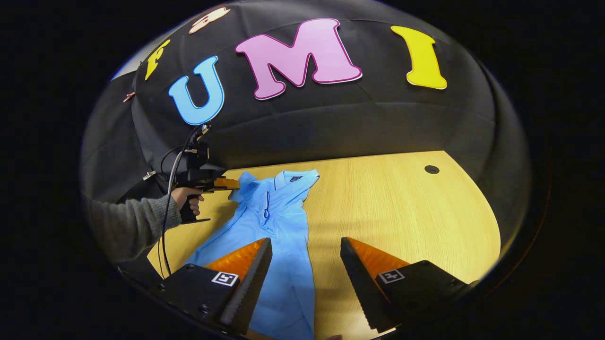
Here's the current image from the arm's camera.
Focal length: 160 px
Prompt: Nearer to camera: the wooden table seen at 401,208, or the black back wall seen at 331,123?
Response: wooden table

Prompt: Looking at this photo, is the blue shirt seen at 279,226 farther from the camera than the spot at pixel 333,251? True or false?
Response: True

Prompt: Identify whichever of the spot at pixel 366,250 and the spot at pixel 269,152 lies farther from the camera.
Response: spot at pixel 269,152

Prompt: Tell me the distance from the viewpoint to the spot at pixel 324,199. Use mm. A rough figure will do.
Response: 398

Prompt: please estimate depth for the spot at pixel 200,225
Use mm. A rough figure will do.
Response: 428

